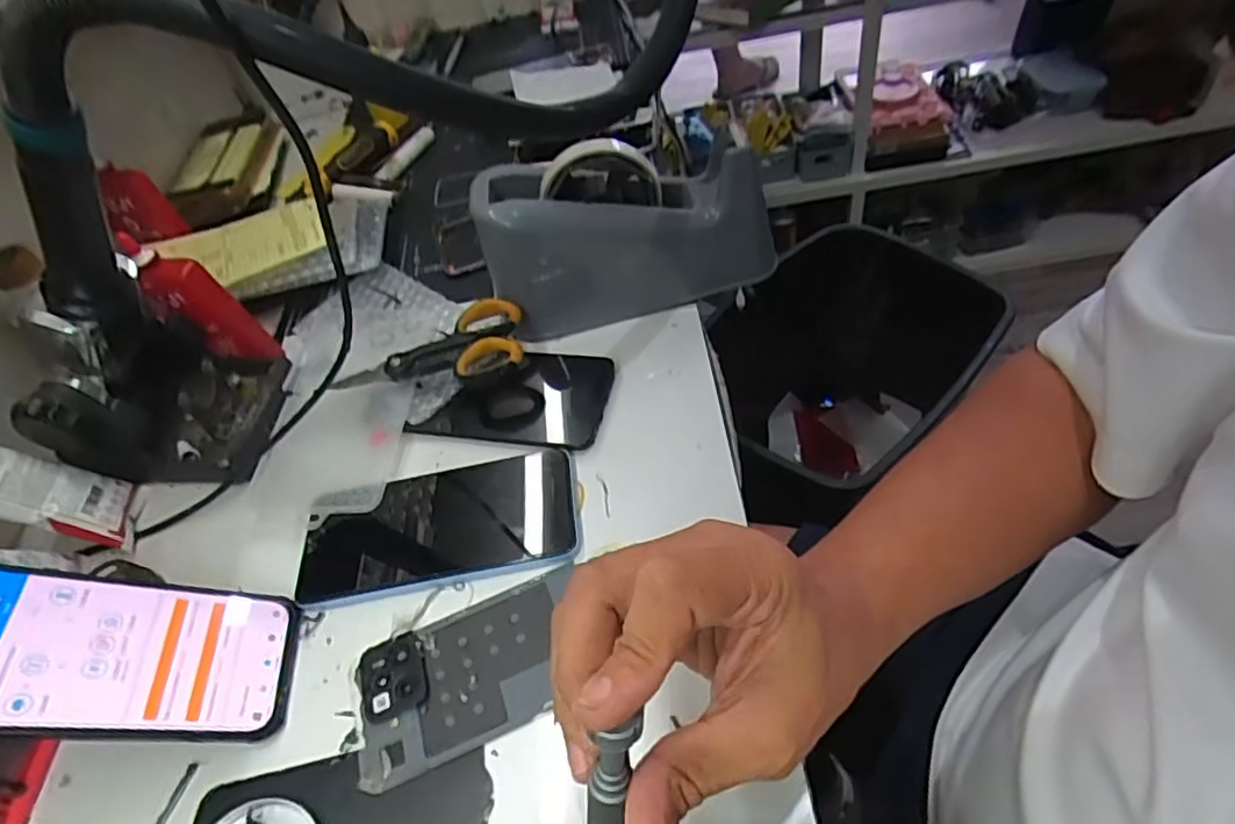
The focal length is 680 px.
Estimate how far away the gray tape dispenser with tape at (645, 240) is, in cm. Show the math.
Endpoints: (485, 264), (763, 187)
Real size: about 21.5 cm
Size in pixels = sqrt((763 - 485)^2 + (264 - 187)^2) = 288 px
Distance from the camera = focal length * real size / size in pixels = 680 * 21.5 / 288 = 50.8 cm
